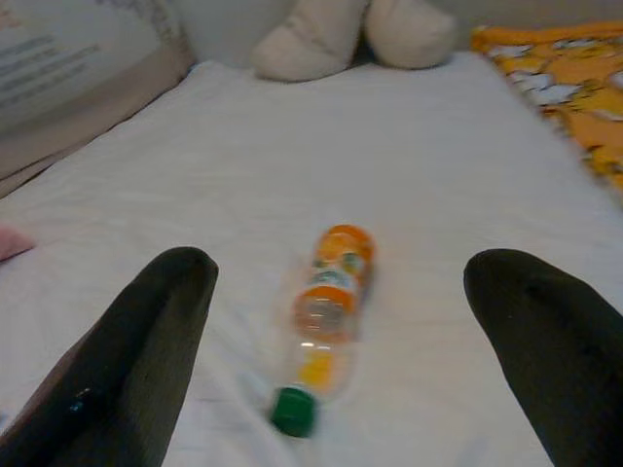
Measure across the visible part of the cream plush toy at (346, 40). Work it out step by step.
Actual span ~ 44.7 cm
Opposite edges: (262, 40), (454, 40)
Span in the image = 454 - 262 = 192 px
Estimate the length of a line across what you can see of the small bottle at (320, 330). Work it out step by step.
Actual span ~ 5.3 cm
Opposite edges: (291, 324), (353, 337)
Span in the image = sqrt((353 - 291)**2 + (337 - 324)**2) = 63 px
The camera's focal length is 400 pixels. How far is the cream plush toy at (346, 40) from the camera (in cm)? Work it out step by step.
Distance from the camera = focal length * actual span / span in the image = 400 * 44.7 / 192 = 93.1 cm
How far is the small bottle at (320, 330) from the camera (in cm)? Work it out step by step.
Distance from the camera = focal length * actual span / span in the image = 400 * 5.3 / 63 = 33.7 cm
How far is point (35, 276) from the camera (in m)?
0.437
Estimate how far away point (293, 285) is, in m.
0.379
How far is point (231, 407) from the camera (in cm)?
28.4
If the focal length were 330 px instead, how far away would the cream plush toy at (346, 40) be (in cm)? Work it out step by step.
Distance from the camera = focal length * actual span / span in the image = 330 * 44.7 / 192 = 76.8 cm
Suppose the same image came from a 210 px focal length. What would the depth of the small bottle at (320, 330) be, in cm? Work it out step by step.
Distance from the camera = focal length * actual span / span in the image = 210 * 5.3 / 63 = 17.7 cm
